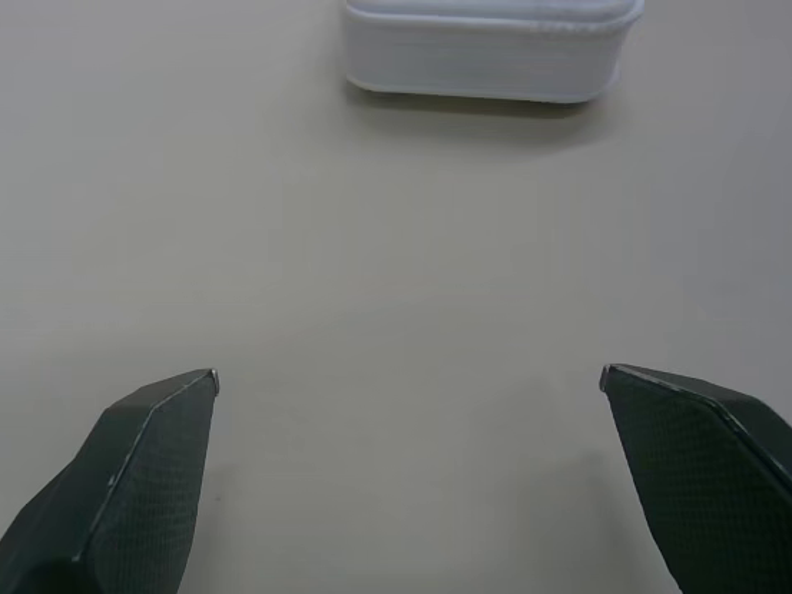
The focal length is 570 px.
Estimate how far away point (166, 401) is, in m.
0.077
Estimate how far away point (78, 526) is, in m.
0.058
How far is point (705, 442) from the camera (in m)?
0.072
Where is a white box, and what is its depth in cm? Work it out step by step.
Pixel: (490, 50)
Endpoints: (344, 52), (620, 52)
Apparent span = 620 - 344 = 276 px
Real span: about 7.5 cm
Depth = focal length * real span / apparent span = 570 * 7.5 / 276 = 15.5 cm
